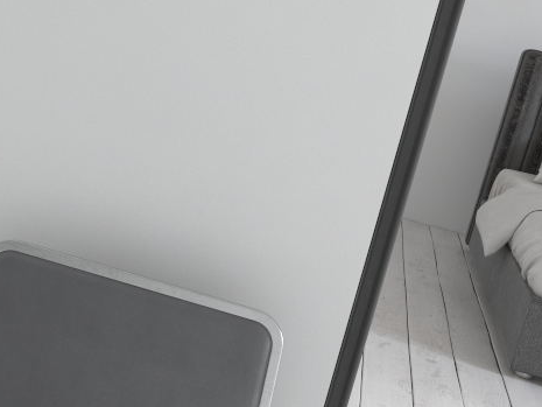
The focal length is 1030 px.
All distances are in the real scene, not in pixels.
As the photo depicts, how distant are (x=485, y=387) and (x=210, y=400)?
2620 millimetres

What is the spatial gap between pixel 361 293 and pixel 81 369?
51 cm

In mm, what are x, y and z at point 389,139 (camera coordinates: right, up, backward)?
(156, 85, -1398)

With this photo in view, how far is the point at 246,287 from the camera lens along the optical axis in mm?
1457

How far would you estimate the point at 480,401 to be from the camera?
11.9ft

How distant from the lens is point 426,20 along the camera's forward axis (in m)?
1.36

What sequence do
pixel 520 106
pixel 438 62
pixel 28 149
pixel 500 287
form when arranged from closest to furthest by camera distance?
pixel 28 149, pixel 438 62, pixel 500 287, pixel 520 106

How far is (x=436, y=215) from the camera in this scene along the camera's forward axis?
6.44 meters

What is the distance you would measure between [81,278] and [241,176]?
0.86 feet

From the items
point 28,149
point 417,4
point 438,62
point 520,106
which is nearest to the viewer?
point 417,4

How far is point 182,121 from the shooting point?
1.42m

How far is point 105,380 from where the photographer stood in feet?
4.42

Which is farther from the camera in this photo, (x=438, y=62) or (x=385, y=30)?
(x=438, y=62)

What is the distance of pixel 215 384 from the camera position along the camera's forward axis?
1.34 m

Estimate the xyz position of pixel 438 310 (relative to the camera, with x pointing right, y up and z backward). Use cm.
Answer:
(72, -46, -461)

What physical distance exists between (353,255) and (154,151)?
12.2 inches

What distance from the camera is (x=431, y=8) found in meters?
1.36

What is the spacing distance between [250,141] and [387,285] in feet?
11.4

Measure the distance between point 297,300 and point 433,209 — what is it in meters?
5.07

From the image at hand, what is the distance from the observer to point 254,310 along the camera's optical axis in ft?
4.42

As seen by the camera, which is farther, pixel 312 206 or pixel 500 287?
pixel 500 287

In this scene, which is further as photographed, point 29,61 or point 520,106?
point 520,106

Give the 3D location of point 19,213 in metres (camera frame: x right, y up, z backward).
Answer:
(-0.37, -0.02, -1.47)
